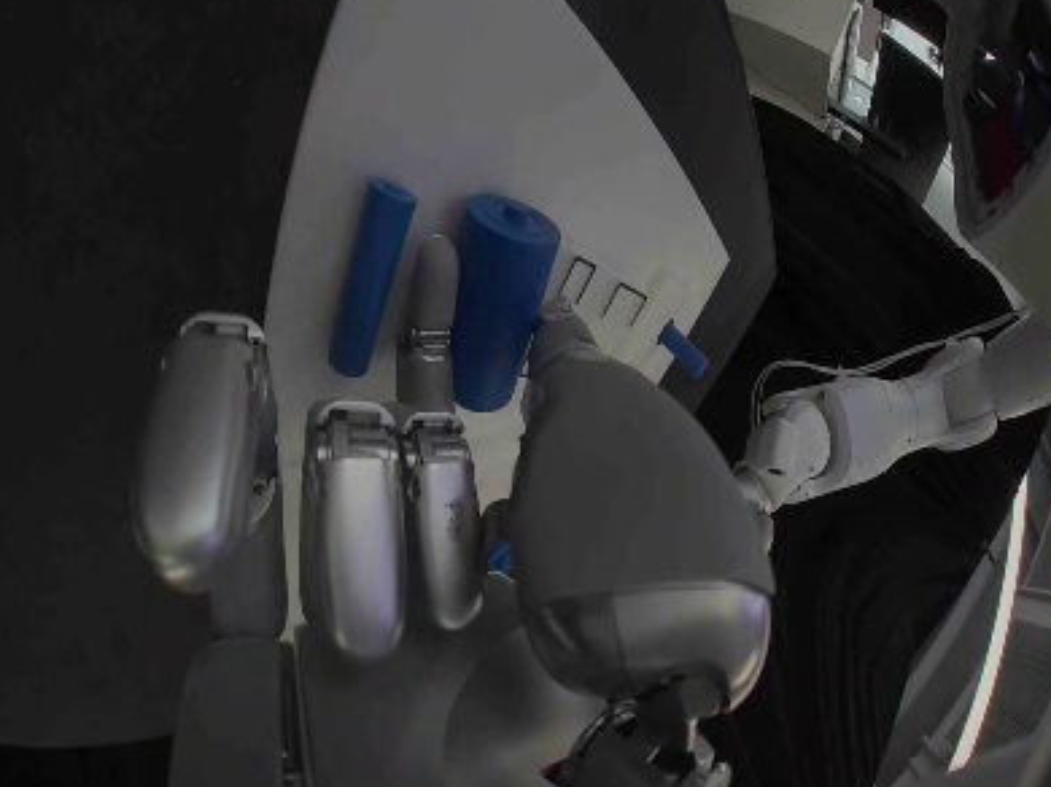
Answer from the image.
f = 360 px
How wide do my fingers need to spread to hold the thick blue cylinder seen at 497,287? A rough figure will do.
about 3 cm
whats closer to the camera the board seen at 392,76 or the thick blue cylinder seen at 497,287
the board
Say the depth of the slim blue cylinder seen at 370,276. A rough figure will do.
about 10 cm
